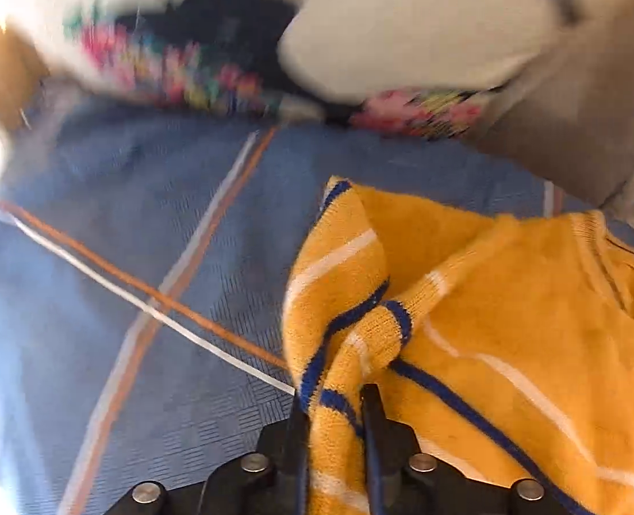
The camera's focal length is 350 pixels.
> which one is more distant the bedspread located at (x=137, y=337) or the sweater located at (x=540, y=337)
the bedspread
> Say the depth of the surface at (x=458, y=452).
12cm
> Which of these two is further from the camera: the surface at (x=348, y=489), the surface at (x=447, y=179)?
the surface at (x=447, y=179)
> Report the point-to-point distance between the bedspread located at (x=137, y=337) and the surface at (x=565, y=435).
22cm
> Which one is deeper in the image, the surface at (x=121, y=221) or the surface at (x=348, y=259)?
the surface at (x=121, y=221)
> Let me know whether the surface at (x=507, y=380) is farther from the camera than 20cm. (Y/N)
N
> Please tell me the depth of the surface at (x=565, y=435) as seen from the camera.
11cm
